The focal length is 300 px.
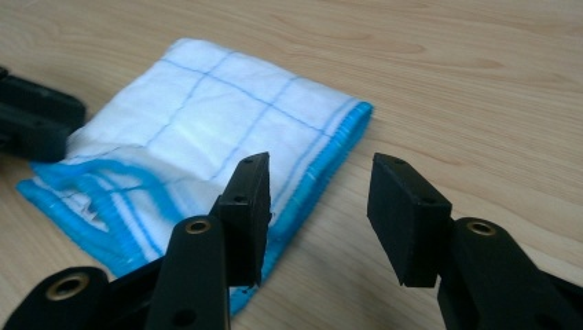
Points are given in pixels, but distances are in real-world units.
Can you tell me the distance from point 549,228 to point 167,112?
0.194 m

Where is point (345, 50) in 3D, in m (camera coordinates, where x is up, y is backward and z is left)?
(0.087, -0.226, -0.042)

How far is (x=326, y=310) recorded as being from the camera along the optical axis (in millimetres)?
119

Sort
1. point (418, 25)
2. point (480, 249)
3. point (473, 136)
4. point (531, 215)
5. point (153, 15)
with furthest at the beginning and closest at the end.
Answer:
point (153, 15) → point (418, 25) → point (473, 136) → point (531, 215) → point (480, 249)

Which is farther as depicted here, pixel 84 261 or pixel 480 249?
pixel 84 261

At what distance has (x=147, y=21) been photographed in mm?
296

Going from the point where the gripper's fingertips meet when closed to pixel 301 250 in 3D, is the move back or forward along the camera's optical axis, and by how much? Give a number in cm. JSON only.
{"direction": "forward", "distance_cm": 2.3}

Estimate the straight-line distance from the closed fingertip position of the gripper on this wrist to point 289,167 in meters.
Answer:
0.033

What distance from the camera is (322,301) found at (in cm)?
12.1

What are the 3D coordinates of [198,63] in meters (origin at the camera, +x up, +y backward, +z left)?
(0.061, -0.180, 0.056)

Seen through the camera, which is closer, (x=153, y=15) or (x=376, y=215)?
(x=376, y=215)

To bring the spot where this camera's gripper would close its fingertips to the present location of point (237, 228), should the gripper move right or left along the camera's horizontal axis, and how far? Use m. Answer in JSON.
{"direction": "left", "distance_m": 0.021}

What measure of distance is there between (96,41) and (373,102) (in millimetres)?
265

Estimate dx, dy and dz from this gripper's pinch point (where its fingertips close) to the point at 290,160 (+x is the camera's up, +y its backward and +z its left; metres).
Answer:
(0.009, -0.033, 0.009)

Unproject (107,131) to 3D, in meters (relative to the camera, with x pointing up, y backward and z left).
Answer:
(0.019, -0.166, 0.102)

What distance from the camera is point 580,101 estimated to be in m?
0.171

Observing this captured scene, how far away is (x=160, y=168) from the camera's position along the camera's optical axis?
0.481 ft

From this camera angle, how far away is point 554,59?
0.194 meters

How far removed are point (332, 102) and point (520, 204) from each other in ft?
0.332

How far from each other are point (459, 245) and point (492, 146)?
12.2cm

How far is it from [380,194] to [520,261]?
39mm

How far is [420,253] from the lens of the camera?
73 mm

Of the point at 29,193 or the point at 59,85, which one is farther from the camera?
the point at 59,85

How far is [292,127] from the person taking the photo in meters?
0.152

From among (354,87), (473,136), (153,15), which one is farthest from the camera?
(153,15)

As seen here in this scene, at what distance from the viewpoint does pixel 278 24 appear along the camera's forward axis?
0.860 feet
